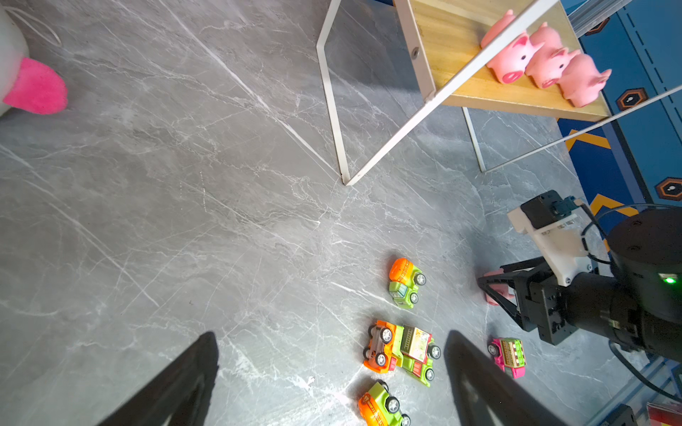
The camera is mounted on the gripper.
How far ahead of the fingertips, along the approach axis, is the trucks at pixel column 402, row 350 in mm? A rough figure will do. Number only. 109
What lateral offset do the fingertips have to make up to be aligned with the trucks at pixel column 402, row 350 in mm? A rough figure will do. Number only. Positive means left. -77
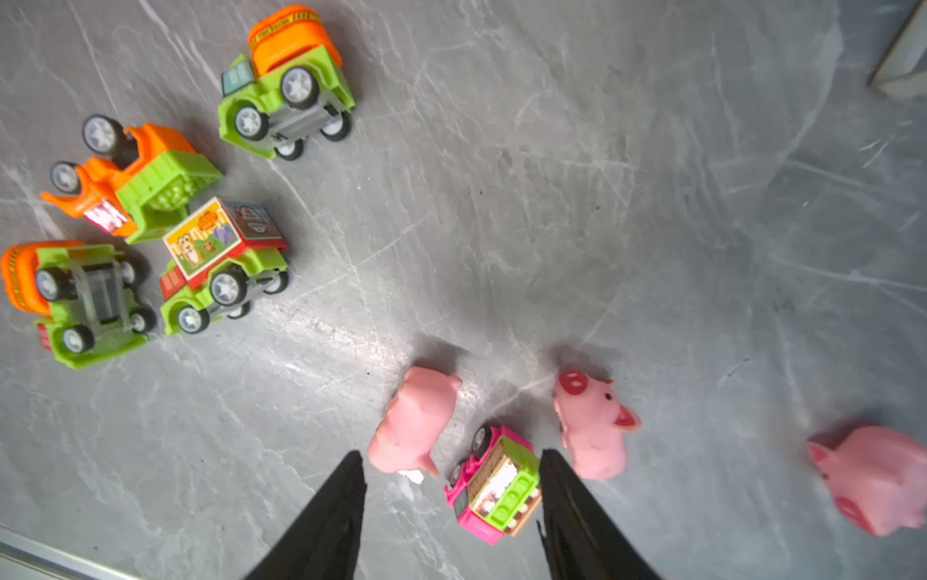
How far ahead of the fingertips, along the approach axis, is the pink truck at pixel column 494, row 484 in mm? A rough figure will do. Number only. 26
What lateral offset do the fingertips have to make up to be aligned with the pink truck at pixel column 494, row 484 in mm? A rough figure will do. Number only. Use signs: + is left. -17
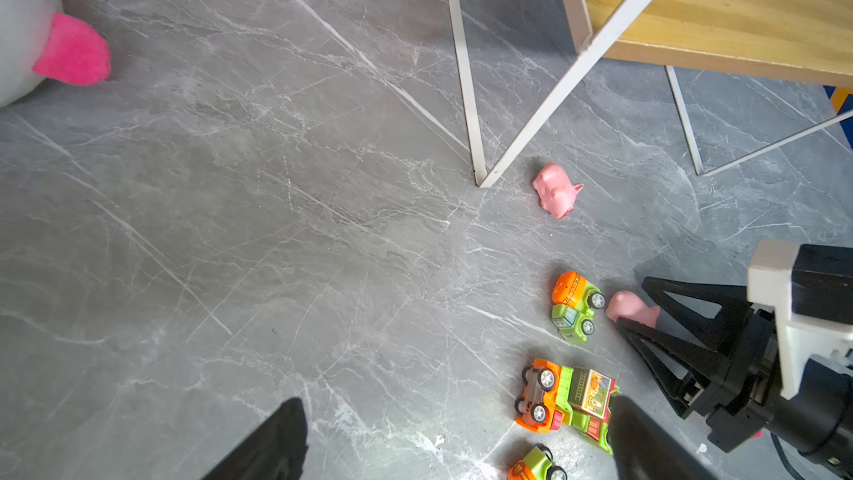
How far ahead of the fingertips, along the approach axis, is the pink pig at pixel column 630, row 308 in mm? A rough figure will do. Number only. 172
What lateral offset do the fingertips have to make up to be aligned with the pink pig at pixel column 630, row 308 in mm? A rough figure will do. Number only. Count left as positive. -151
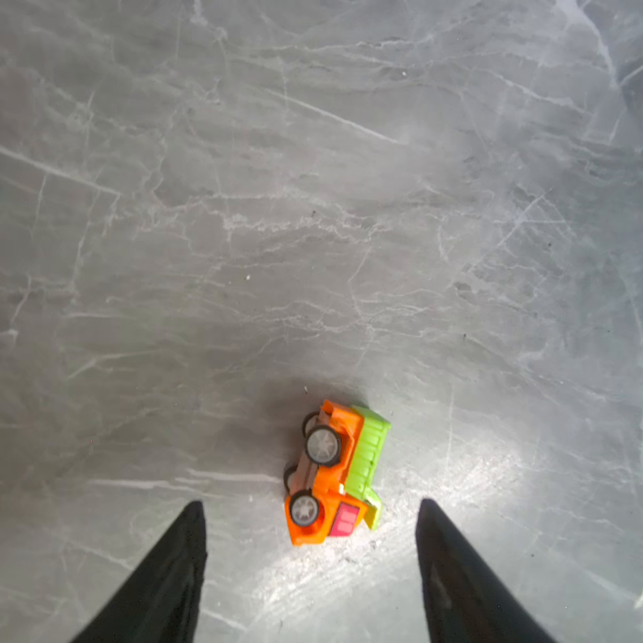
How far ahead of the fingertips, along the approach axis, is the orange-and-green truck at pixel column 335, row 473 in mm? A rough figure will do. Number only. 30
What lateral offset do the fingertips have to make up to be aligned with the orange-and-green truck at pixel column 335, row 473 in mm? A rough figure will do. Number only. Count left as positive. -8
